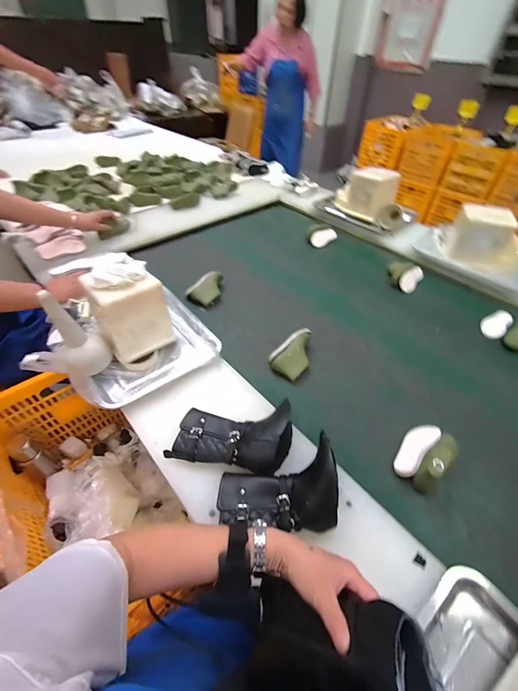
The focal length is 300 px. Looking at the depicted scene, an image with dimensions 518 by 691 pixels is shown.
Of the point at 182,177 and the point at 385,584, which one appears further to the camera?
the point at 182,177

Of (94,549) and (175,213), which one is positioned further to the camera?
(175,213)

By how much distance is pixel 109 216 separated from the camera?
1131 millimetres

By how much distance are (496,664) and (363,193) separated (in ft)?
4.367

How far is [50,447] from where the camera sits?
3.114 ft

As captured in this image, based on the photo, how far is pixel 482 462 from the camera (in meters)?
0.622

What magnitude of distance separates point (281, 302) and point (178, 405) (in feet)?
1.564

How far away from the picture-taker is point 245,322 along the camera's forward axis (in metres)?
0.888

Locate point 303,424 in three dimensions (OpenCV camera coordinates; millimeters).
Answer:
(96, 171, 652)

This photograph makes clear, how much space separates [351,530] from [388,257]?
3.390ft

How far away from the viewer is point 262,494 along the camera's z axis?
48.0cm

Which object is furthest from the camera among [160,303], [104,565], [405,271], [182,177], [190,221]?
[182,177]

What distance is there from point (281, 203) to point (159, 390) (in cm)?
119.3

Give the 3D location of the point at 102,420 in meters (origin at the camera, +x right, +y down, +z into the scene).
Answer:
(-0.537, 0.257, 1.032)

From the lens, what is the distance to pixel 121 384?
65.3 cm

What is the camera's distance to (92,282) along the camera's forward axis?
612 millimetres

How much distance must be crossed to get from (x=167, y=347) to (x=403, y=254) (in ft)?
3.102

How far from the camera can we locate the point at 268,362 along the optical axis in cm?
75.8

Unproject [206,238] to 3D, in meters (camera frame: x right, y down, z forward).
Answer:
(-0.214, -0.438, 1.227)

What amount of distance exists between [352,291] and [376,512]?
0.706m

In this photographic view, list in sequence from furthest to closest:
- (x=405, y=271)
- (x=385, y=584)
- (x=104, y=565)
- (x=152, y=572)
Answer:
(x=405, y=271)
(x=385, y=584)
(x=152, y=572)
(x=104, y=565)

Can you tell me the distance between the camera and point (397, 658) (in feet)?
0.760

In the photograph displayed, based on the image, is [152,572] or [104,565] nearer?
[104,565]
